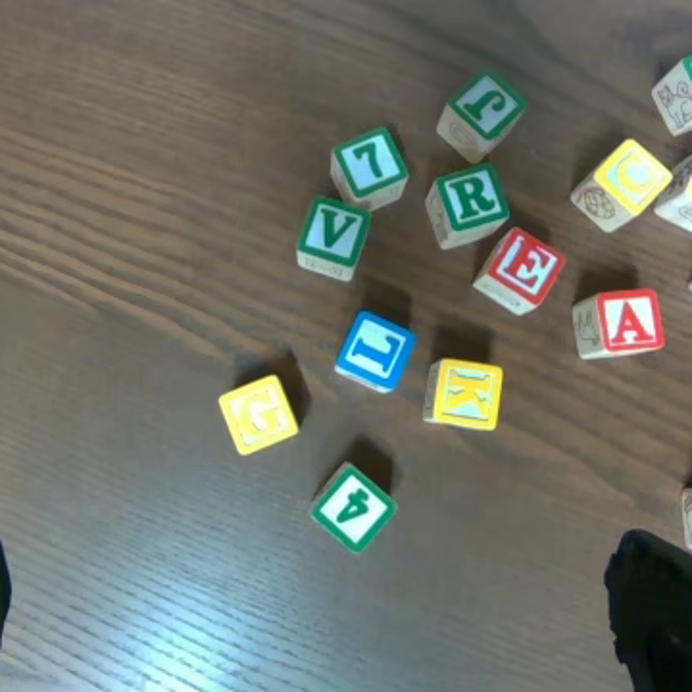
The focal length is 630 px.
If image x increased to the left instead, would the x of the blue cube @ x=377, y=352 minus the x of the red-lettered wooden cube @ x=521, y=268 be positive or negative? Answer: Positive.
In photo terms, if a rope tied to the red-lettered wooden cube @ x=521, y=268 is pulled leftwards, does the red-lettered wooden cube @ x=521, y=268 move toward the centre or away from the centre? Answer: Toward the centre.
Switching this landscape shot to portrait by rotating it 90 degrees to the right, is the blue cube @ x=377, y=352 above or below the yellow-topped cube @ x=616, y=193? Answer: Above.
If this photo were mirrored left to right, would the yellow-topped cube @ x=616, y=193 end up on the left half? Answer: Yes.
